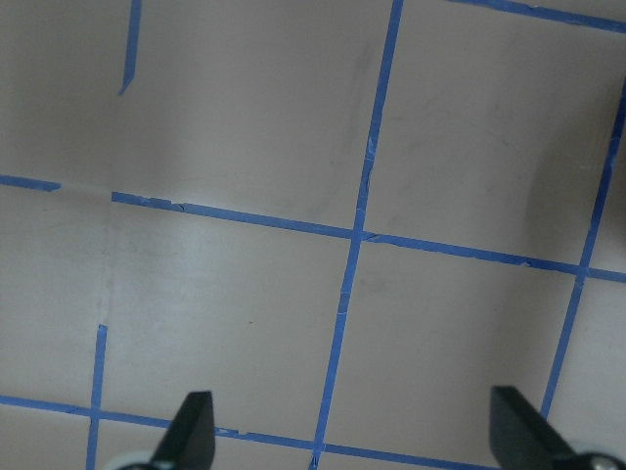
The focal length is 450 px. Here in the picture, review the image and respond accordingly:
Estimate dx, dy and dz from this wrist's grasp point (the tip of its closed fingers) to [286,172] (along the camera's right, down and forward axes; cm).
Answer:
(-4.0, -11.9, 29.0)

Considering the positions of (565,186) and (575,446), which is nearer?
(565,186)

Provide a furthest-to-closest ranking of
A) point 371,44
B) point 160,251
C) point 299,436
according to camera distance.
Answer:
point 299,436, point 160,251, point 371,44

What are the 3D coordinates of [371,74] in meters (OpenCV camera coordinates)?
(0.054, -0.153, 0.436)

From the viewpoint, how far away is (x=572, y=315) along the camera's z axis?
1.559 ft

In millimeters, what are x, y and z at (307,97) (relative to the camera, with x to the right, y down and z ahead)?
(-7, -133, 439)

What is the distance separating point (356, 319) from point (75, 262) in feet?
0.97

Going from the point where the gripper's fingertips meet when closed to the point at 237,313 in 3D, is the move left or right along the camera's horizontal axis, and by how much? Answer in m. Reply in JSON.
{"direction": "left", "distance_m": 0.093}

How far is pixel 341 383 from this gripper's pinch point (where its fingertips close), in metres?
0.34

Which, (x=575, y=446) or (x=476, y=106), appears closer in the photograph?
(x=476, y=106)

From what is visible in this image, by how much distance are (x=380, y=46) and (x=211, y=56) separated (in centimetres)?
16.1

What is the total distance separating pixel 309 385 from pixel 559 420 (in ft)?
0.91

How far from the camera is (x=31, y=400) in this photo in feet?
1.61

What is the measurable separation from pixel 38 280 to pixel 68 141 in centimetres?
14.7

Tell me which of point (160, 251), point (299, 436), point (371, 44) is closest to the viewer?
point (371, 44)

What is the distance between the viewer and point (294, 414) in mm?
492

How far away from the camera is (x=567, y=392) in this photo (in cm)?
48.9

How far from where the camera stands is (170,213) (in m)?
0.46

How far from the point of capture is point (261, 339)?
18.84 inches

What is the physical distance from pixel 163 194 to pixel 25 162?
140mm

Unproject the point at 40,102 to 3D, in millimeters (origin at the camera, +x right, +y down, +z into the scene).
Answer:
(-267, -129, 440)

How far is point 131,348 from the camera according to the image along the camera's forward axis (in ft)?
1.58

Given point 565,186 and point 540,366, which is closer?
point 565,186

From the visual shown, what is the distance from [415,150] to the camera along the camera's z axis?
44.7 cm

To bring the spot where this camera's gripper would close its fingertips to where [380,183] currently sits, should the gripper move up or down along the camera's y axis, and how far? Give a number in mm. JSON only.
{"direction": "up", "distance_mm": 109}

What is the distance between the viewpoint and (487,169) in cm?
45.1

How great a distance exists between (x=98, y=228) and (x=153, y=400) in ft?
0.63
